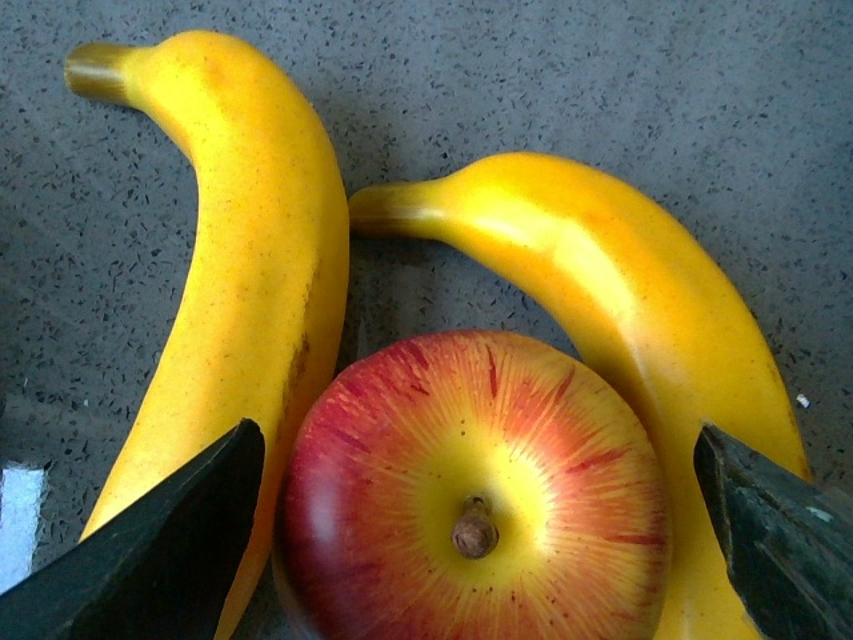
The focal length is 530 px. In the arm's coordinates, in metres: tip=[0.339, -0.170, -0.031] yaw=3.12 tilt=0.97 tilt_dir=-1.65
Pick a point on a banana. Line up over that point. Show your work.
Banana: pixel (647, 307)
Going straight down, the gripper lands at: (472, 439)
Offset right in the picture ~ 0.044 m
Offset up in the picture ~ 0.034 m
Picture right, in the arm's axes = (cos(yaw), sin(yaw)) = (cos(3.12), sin(3.12)) = (-1.000, 0.022)
Picture up, in the arm's axes = (-sin(yaw), cos(yaw)) = (-0.022, -1.000)
Move = offset right * picture right + offset up * picture up = 0.044 * (-1.000, 0.022) + 0.034 * (-0.022, -1.000) = (-0.045, -0.033) m
Goal = tip + move = (0.339, -0.170) + (-0.045, -0.033) = (0.294, -0.203) m
Length of the move = sqrt((-0.045)**2 + (-0.033)**2) = 0.056 m
Lined up before the move (within 0.02 m)? 0.056 >= 0.02, so no
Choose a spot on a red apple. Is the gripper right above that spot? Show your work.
Red apple: pixel (472, 492)
Going straight down, the gripper lands at: (472, 439)
Offset right in the picture ~ -0.002 m
Offset up in the picture ~ -0.012 m
Picture right, in the arm's axes = (cos(yaw), sin(yaw)) = (cos(3.12), sin(3.12)) = (-1.000, 0.022)
Picture up, in the arm's axes = (-sin(yaw), cos(yaw)) = (-0.022, -1.000)
Move = offset right * picture right + offset up * picture up = -0.002 * (-1.000, 0.022) + (-0.012) * (-0.022, -1.000) = (0.002, 0.012) m
Goal = tip + move = (0.339, -0.170) + (0.002, 0.012) = (0.341, -0.158) m
Length of the move = sqrt(0.002**2 + 0.012**2) = 0.012 m
Lined up (within 0.02 m)? 0.012 < 0.02, so yes
